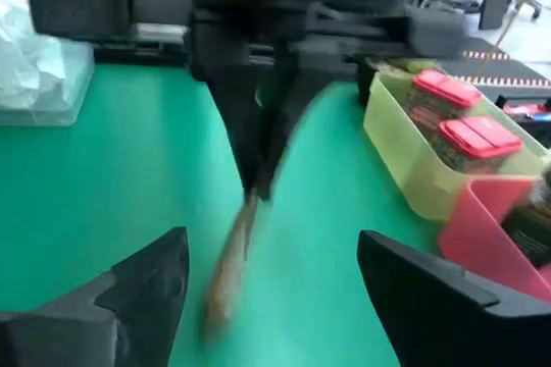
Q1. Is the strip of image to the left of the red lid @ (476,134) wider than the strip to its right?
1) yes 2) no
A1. 1

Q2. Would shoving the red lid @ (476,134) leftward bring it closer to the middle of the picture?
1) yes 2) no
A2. 1

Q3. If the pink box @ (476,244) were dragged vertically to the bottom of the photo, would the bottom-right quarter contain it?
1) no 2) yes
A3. 2

